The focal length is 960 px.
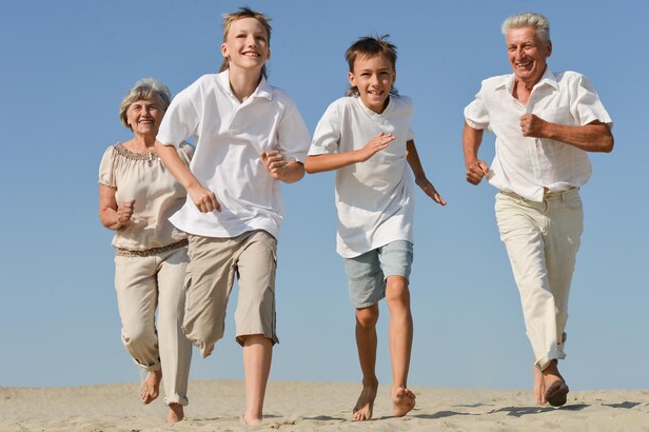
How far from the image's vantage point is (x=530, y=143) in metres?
7.39

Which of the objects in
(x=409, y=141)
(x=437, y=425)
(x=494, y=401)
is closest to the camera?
(x=437, y=425)

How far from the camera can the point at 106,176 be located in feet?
26.0

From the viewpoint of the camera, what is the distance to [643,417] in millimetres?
6114

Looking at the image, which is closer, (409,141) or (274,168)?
(274,168)

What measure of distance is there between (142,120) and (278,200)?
1.86 meters

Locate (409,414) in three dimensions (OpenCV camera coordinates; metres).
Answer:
(0.69, 1.63, 7.85)

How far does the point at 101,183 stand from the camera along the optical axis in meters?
7.97

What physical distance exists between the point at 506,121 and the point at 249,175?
2210 mm

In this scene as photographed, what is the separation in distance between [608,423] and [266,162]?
9.01 ft

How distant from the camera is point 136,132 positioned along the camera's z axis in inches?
315

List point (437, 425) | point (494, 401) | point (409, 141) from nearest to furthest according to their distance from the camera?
point (437, 425) < point (409, 141) < point (494, 401)

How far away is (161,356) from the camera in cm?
763

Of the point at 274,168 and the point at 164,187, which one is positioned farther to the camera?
the point at 164,187

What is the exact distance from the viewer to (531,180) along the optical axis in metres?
7.41

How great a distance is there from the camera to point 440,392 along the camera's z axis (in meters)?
15.6

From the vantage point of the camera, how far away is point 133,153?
7.90 m

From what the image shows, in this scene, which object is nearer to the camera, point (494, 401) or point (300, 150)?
point (300, 150)

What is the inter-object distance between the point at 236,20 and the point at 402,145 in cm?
156

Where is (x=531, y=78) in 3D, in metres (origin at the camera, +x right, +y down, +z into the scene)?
(1.59, -1.05, 7.34)

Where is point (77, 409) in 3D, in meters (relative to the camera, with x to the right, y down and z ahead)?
(-4.44, 3.47, 17.20)

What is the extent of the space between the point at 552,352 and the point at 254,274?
2.34m

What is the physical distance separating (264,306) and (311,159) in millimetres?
1202
